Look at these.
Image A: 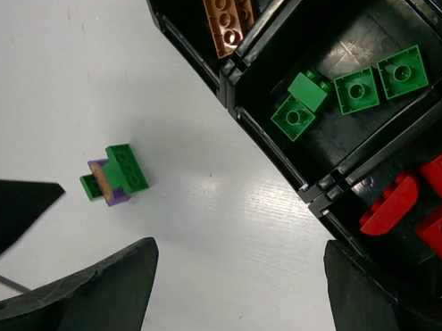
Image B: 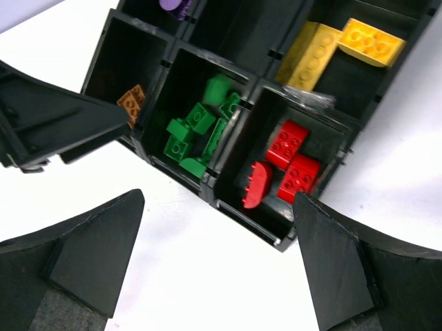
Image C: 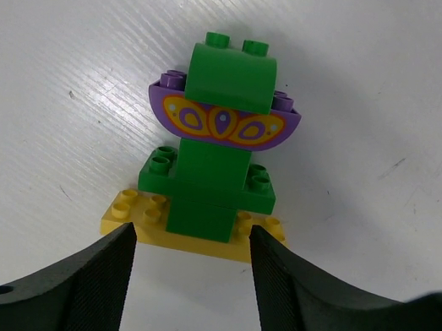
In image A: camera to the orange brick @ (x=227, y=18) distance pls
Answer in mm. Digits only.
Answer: 328
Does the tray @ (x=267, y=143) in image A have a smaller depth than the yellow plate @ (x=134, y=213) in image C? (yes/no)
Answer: no
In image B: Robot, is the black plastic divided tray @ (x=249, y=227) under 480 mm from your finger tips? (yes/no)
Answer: yes
